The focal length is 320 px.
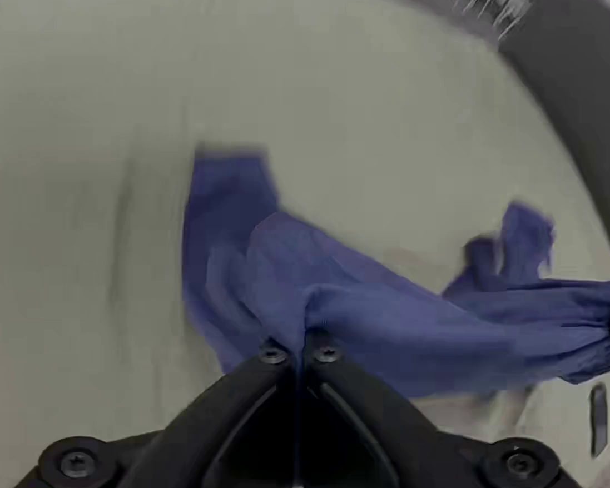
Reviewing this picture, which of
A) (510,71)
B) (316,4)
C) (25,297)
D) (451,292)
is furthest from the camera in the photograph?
(510,71)

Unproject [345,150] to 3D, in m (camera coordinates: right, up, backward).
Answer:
(0.050, 0.114, -0.374)

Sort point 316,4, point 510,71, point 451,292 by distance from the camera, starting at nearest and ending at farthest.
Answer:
1. point 451,292
2. point 316,4
3. point 510,71

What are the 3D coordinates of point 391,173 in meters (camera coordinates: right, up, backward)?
(0.111, 0.088, -0.387)

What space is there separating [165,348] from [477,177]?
0.489m

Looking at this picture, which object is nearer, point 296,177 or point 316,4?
point 296,177

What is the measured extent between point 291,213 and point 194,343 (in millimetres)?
153

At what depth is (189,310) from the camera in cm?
24.8

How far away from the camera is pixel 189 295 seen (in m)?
0.251

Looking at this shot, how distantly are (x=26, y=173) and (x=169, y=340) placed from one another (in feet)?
0.709

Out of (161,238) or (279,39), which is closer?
(161,238)

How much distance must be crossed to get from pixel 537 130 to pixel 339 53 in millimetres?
607

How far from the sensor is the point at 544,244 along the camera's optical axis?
1.479 feet

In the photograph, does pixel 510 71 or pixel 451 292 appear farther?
pixel 510 71

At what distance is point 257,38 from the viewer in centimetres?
40.6

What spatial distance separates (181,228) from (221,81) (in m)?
0.205

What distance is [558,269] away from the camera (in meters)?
0.465

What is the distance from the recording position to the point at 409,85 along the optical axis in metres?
0.493

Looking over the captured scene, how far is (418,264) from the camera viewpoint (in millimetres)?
348

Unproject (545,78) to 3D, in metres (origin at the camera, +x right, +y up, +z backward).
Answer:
(0.902, 0.565, -0.835)

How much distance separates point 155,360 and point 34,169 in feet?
0.717

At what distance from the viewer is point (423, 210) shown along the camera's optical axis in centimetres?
38.3

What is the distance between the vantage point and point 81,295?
0.217 metres
